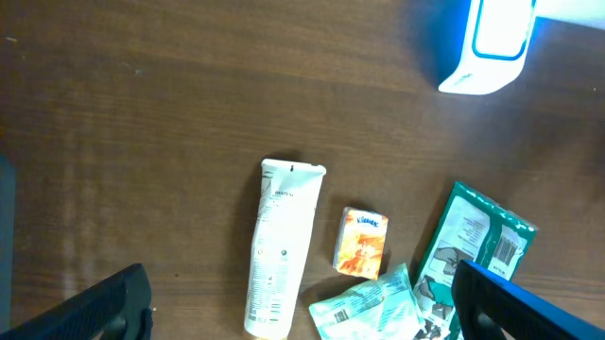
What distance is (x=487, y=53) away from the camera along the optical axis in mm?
361

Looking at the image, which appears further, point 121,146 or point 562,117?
point 562,117

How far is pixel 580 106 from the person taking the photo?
1.533ft

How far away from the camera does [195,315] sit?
1.116ft

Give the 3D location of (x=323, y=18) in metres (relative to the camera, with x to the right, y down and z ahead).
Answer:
(0.027, -0.197, 0.395)

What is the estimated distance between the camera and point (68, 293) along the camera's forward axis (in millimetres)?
317

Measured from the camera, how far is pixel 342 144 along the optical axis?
38.8cm

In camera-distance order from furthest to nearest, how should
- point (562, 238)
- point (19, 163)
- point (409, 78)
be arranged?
point (562, 238), point (409, 78), point (19, 163)

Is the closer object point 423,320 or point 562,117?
point 423,320

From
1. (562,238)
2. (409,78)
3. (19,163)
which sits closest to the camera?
(19,163)

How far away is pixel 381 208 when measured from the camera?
39.2 cm

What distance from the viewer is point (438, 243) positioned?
386 mm

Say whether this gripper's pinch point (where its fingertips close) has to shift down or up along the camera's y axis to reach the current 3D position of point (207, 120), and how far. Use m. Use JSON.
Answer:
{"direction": "up", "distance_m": 0.093}

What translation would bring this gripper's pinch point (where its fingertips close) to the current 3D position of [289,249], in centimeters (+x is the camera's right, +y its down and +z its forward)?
(-1.3, 5.2, 23.8)

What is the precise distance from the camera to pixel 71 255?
0.320 meters

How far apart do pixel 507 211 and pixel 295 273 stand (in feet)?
0.985

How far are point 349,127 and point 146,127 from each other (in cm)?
24.0

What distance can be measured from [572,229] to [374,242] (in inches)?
12.86

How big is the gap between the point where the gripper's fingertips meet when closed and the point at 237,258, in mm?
277

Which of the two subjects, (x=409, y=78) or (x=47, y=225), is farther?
(x=409, y=78)

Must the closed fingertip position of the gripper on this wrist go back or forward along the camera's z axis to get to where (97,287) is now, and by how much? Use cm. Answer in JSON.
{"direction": "back", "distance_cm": 2.0}

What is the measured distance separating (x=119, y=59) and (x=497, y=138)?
49.9 centimetres

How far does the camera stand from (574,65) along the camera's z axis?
471mm

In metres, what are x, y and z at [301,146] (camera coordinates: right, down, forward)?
(-0.002, -0.030, 0.377)

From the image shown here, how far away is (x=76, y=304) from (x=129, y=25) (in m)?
0.373

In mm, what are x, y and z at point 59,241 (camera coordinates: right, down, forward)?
(-256, 74, 319)

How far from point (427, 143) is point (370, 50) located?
0.145 metres
